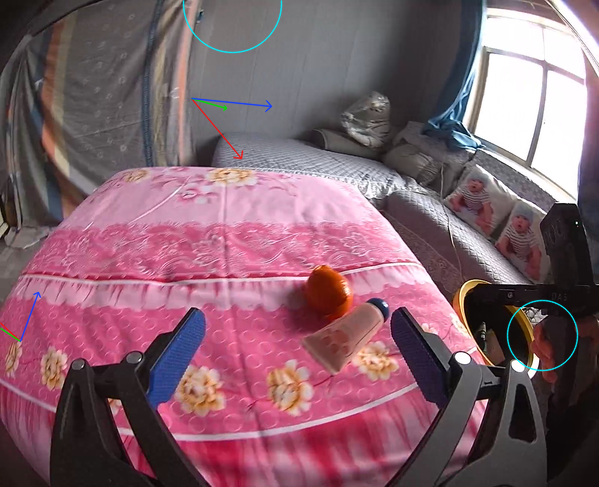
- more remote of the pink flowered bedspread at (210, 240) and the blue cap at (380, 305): the pink flowered bedspread
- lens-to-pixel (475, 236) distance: 93.7 centimetres
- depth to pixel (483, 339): 34.9 centimetres
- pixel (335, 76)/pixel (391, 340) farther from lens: pixel (335, 76)
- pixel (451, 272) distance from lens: 83.4 centimetres
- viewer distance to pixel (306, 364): 20.0 centimetres
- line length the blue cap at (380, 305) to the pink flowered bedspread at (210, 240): 25.3 centimetres
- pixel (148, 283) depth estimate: 23.7 centimetres
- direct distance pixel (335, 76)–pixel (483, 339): 211.0 centimetres
